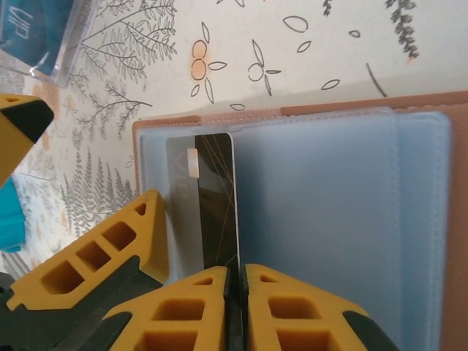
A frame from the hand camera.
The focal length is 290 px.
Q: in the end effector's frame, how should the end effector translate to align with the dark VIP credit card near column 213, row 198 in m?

0.008 to the left, 0.021 up

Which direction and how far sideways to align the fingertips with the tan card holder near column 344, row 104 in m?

0.032 to the right

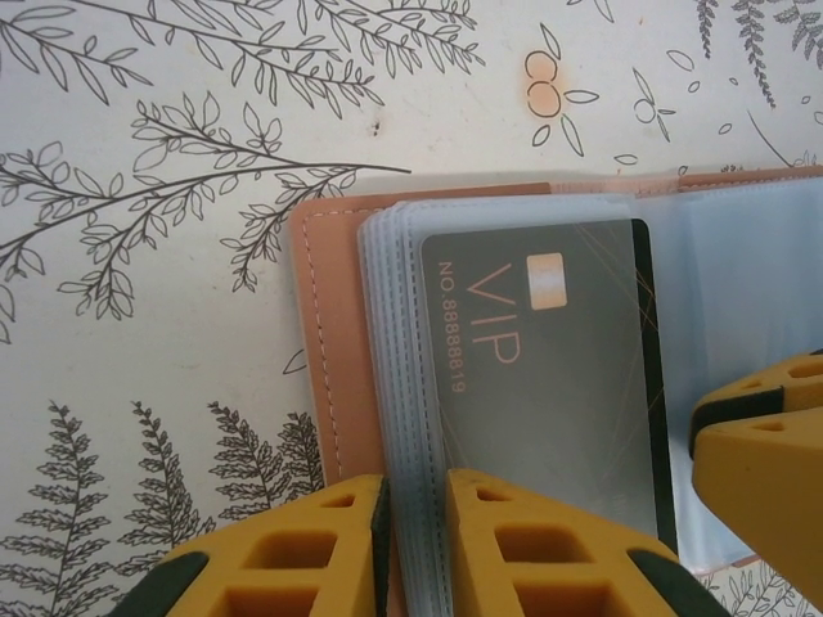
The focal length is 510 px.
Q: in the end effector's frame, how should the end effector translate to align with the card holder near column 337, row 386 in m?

0.015 to the left, 0.015 up

